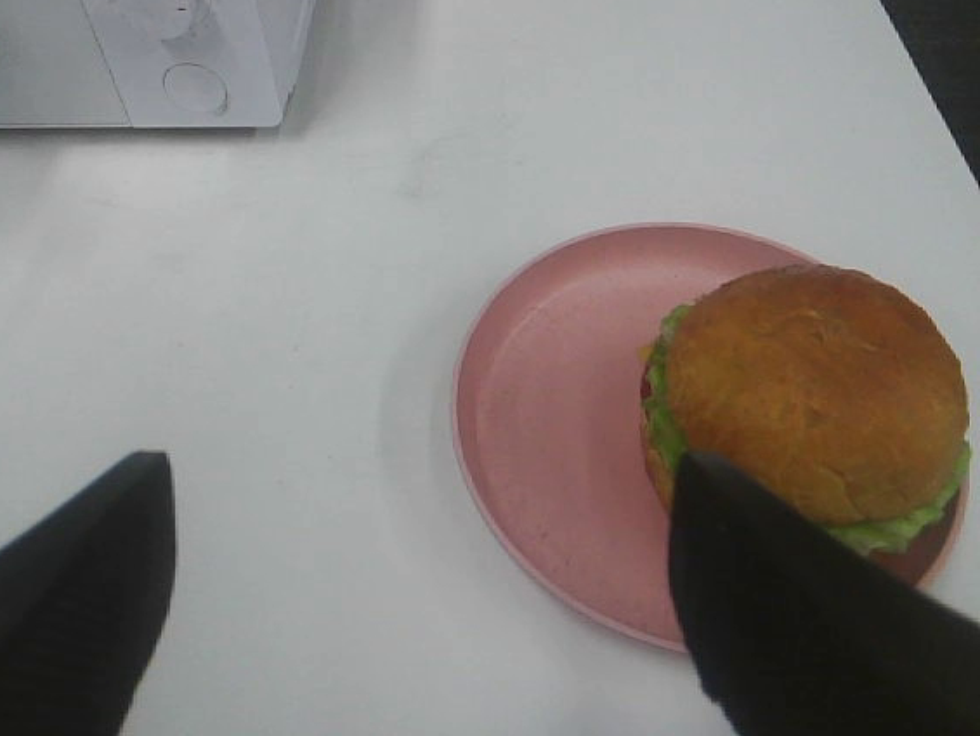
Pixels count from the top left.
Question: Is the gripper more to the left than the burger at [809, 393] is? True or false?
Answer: True

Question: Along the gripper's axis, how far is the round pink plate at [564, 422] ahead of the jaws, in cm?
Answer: 24.5

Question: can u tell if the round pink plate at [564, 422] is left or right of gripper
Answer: right

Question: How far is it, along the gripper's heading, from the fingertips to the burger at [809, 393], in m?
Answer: 0.159

